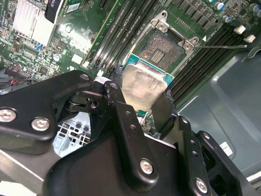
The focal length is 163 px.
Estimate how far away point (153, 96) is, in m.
0.152
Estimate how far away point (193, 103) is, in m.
0.261
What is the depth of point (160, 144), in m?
0.088
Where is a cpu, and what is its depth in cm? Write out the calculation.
Pixel: (143, 83)
Edge pixels: (122, 75), (159, 95)
Span in pixels = sqrt((159 - 122)^2 + (95 - 75)^2) = 42 px
Physical span ≈ 3.9 cm
Distance = focal length * physical span / span in pixels = 163 * 3.9 / 42 = 15.1 cm
